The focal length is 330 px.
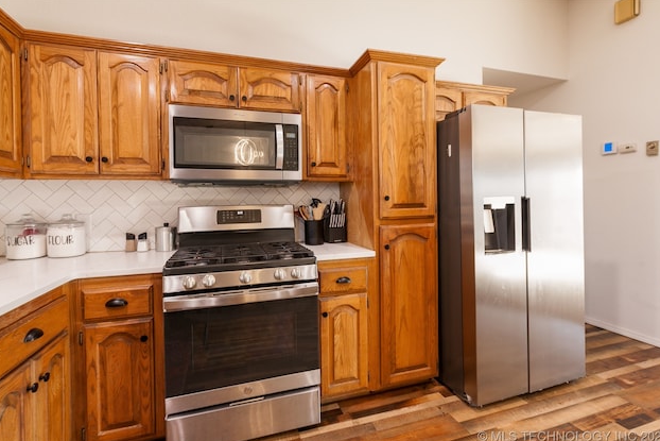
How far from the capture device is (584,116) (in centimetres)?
332

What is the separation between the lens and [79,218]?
85.6 inches

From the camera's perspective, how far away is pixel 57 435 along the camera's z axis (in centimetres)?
142

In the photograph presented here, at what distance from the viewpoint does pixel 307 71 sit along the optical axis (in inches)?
90.6

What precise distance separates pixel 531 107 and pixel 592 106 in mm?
799

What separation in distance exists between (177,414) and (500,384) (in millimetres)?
1841

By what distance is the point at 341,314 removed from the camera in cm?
202

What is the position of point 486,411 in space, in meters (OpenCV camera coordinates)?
(0.93, 1.14, 1.97)

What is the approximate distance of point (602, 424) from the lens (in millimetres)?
1816

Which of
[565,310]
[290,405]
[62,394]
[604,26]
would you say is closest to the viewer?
[62,394]

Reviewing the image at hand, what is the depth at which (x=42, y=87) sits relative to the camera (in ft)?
6.06

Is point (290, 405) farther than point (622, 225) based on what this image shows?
No

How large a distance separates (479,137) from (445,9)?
71.4 inches

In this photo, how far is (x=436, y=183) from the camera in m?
2.25

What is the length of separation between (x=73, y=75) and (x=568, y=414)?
11.2 ft

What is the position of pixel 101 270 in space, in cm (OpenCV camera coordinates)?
(-111, 24, 162)

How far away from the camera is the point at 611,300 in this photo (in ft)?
10.2

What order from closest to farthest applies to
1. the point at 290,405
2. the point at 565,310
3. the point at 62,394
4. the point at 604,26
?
the point at 62,394, the point at 290,405, the point at 565,310, the point at 604,26

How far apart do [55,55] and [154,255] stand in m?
1.23

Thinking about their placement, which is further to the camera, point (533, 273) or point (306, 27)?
point (306, 27)

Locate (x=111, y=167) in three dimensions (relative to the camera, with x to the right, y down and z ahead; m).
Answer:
(-1.29, -0.31, 1.97)

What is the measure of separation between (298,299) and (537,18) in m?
3.72

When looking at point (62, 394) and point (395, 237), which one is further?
point (395, 237)
